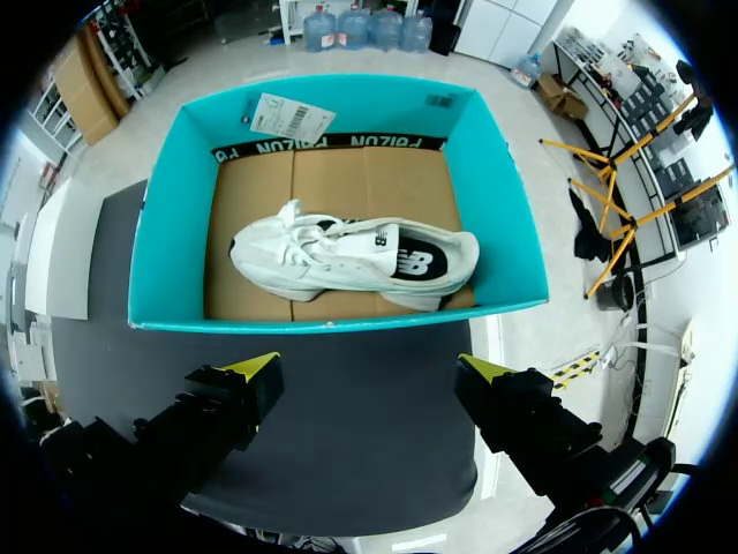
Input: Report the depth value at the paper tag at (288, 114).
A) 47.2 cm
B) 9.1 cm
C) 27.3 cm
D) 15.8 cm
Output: C
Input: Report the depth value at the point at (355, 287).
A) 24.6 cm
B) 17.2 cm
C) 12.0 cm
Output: A
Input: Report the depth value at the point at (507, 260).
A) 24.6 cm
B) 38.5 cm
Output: A
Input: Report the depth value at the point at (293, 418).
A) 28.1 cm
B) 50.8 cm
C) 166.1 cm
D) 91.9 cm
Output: A
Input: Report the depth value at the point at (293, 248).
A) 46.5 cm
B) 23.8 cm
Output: B
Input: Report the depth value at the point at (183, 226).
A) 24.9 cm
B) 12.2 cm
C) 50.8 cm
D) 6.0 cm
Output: A
